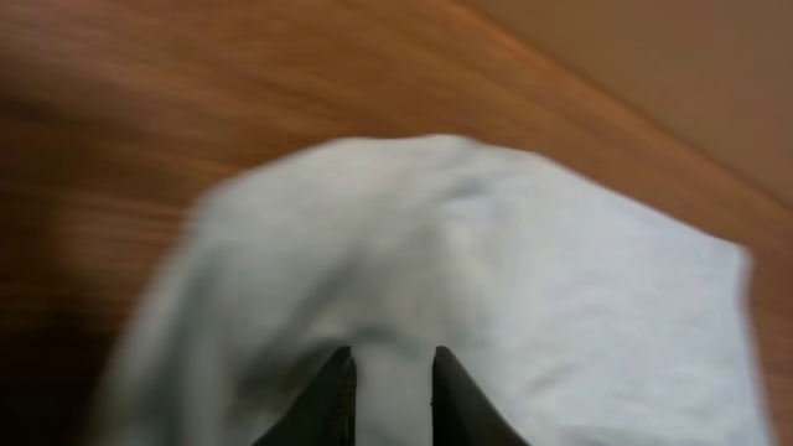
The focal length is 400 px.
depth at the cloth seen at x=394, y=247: 0.130 m
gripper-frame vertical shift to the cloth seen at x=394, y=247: 0.008 m up
